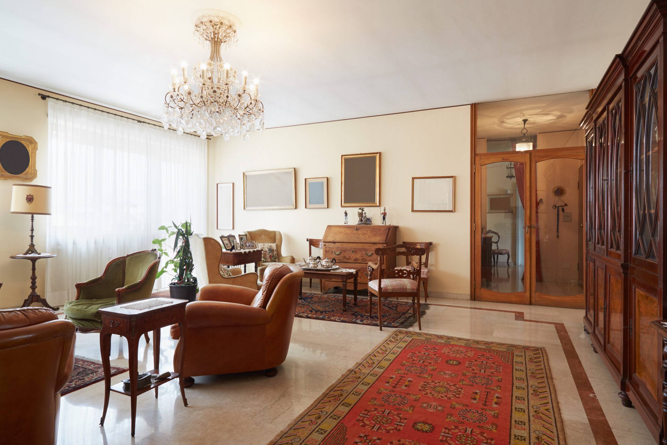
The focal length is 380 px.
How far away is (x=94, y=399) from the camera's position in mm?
2486

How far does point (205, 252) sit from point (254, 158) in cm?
343

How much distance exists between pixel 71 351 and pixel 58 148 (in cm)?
458

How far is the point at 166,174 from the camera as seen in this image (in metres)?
6.78

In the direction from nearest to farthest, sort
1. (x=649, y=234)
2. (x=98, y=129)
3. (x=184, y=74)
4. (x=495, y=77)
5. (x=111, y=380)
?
(x=649, y=234) < (x=111, y=380) < (x=184, y=74) < (x=495, y=77) < (x=98, y=129)

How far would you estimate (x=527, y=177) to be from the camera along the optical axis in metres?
5.59

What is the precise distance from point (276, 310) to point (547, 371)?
2127mm

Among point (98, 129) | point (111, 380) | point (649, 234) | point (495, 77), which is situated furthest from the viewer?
point (98, 129)

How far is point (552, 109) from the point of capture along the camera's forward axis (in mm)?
5479

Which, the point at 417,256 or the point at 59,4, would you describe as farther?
the point at 417,256

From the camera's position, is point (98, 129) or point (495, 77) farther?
point (98, 129)

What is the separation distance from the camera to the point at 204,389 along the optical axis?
2.64 meters

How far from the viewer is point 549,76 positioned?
15.4 feet

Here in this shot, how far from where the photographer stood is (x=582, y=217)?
17.5 feet

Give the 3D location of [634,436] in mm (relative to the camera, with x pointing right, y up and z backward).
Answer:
(1614, -1151, -2067)

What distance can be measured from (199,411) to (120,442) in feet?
1.44

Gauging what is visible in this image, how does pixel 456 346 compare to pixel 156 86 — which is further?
pixel 156 86

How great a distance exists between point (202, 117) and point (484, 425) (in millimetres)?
3291

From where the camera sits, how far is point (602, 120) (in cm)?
322

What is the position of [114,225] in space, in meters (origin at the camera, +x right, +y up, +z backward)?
(-3.33, -0.04, -5.82)

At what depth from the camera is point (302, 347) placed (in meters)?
3.55

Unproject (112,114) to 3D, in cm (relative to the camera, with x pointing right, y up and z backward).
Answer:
(-338, 165, -587)

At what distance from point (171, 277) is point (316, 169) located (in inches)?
128
